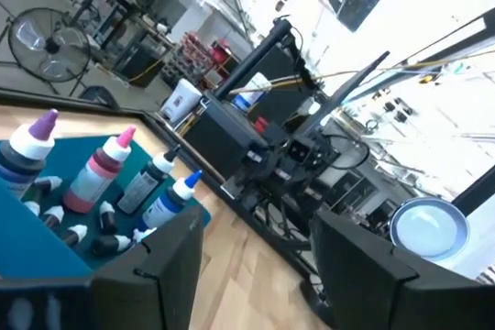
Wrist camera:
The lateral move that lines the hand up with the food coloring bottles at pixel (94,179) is 17.0 cm to the left.
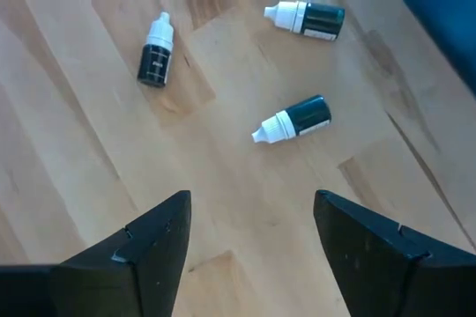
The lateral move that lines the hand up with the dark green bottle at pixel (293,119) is 2.6 cm to the right.
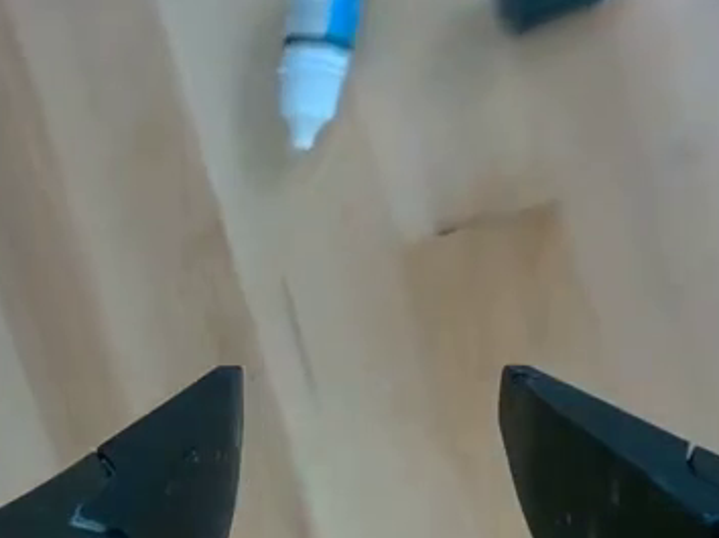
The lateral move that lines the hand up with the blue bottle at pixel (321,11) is 1.2 cm to the left.
